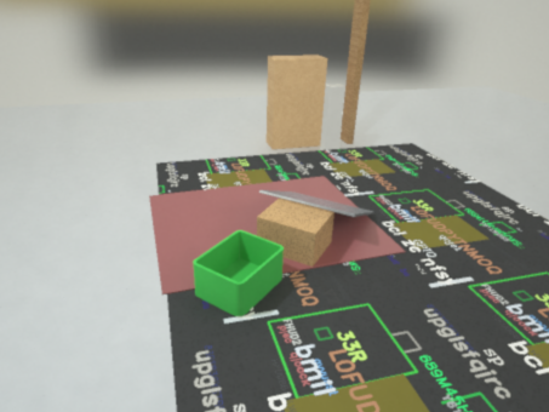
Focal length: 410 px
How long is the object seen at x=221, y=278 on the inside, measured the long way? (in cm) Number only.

8.6

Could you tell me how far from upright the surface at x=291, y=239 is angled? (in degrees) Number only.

0

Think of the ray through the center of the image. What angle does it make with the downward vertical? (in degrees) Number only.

62

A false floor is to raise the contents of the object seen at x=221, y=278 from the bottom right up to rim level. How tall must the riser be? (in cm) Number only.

4.3

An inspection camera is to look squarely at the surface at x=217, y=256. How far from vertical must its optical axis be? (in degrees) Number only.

89

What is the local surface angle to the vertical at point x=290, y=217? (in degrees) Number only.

90

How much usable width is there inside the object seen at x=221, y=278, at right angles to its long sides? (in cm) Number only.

6.6

